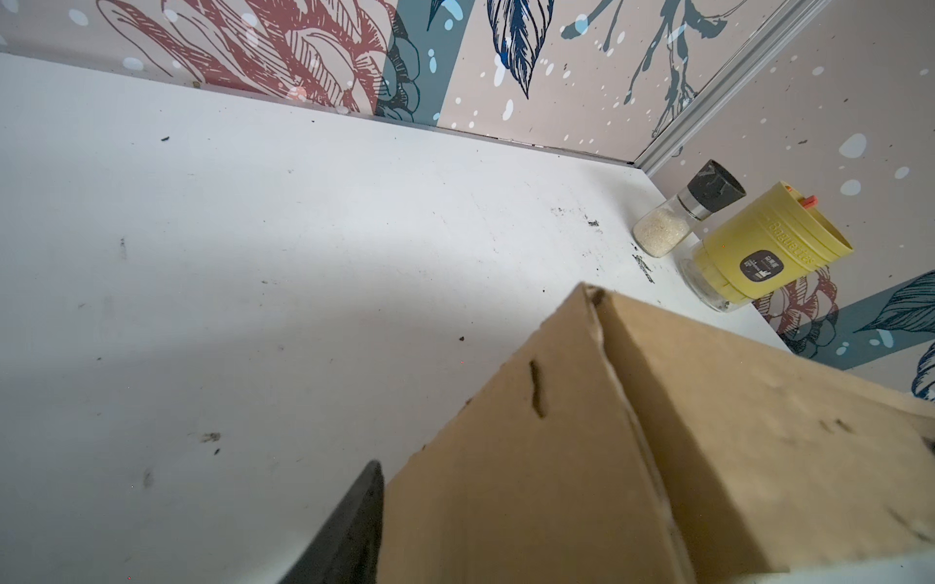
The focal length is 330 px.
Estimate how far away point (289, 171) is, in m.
0.26
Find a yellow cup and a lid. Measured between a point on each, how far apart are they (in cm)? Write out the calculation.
Yellow cup: at (777, 240), depth ≈ 41.8 cm
Lid: at (716, 189), depth ≈ 41.9 cm
Difference in the image plane ≈ 9.9 cm
Depth difference = 41.9 - 41.8 = 0.1 cm
Total distance = √(difference in the image plane² + depth difference²) = √(9.9² + 0.1²) = 9.9 cm
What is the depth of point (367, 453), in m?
0.18
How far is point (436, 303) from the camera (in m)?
0.26
